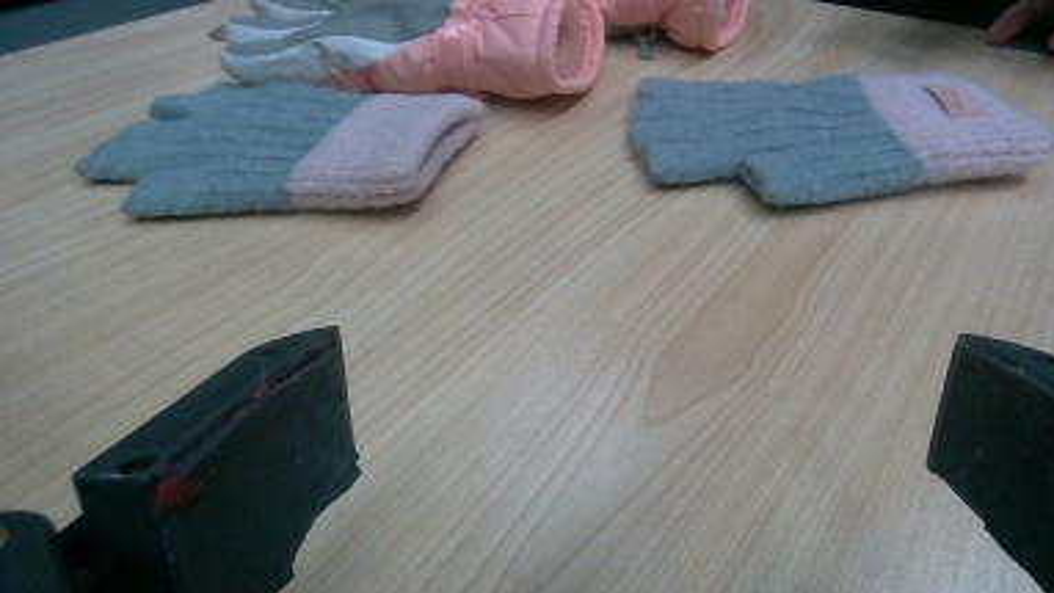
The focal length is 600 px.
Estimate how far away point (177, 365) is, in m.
0.172
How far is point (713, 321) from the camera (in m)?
0.181
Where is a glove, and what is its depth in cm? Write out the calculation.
Position in the image: (277, 147)
Endpoints: (88, 156), (469, 139)
Size in pixels = √((469 − 88)² + (156 − 139)²) = 381 px
Real size ≈ 16.1 cm
Depth = focal length × real size ÷ size in pixels = 600 × 16.1 ÷ 381 = 25.4 cm
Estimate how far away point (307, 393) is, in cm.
8.2
